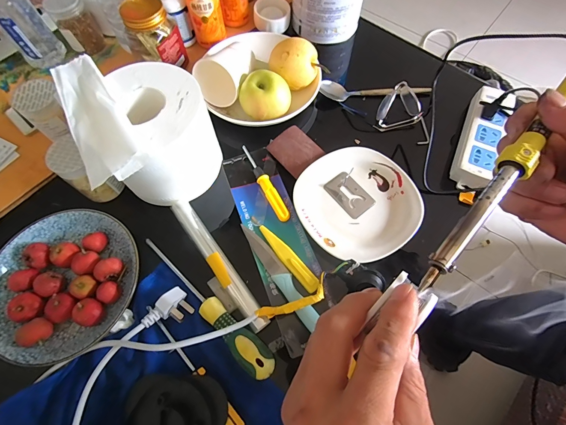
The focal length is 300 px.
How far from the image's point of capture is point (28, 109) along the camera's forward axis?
0.39 m

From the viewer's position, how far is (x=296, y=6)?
523mm

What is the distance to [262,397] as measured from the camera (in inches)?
12.94

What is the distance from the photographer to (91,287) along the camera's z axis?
13.97 inches

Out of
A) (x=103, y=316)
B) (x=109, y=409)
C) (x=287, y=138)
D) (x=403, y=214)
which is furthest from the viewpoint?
(x=287, y=138)

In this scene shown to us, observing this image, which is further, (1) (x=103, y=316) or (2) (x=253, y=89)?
(2) (x=253, y=89)

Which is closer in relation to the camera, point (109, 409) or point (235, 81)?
point (109, 409)

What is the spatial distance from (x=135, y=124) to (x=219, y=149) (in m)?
0.14

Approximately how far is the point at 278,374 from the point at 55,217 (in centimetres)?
34.0

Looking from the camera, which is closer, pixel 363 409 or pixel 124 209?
pixel 363 409

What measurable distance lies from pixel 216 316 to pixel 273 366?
0.275 ft

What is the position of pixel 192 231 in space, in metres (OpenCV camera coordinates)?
(-0.119, 0.025, 0.397)

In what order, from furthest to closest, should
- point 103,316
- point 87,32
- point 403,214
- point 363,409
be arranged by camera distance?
point 87,32, point 403,214, point 103,316, point 363,409

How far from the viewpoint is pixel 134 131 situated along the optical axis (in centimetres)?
32.2

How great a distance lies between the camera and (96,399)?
324 mm

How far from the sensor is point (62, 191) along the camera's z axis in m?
0.43

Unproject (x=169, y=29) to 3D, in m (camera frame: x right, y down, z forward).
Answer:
(-0.173, -0.278, 0.457)

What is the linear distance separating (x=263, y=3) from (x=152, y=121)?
0.36m

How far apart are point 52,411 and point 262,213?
318mm

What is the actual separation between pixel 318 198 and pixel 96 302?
0.30m

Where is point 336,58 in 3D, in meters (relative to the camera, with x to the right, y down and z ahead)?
(0.106, -0.304, 0.590)

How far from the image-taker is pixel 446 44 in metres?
1.15

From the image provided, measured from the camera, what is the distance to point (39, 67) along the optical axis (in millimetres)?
526
